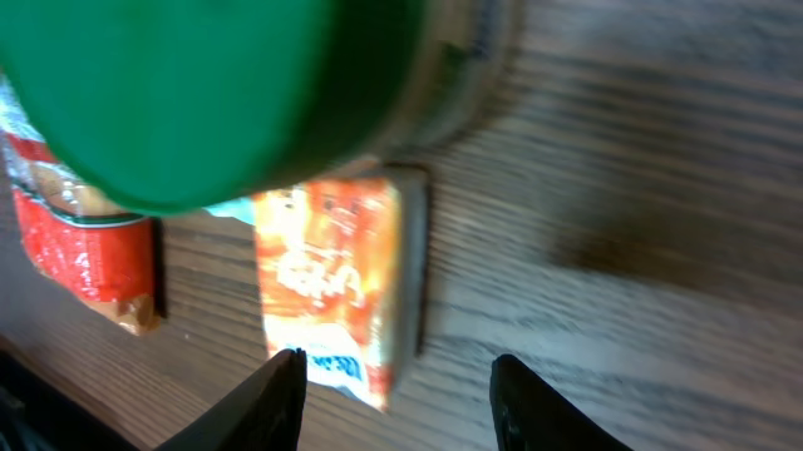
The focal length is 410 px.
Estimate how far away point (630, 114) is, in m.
0.099
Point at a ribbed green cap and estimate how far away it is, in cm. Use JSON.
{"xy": [198, 100], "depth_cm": 4.8}
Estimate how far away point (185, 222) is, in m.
0.186
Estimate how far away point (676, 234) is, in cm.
10.1
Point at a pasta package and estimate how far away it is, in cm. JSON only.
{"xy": [341, 229], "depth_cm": 11.3}
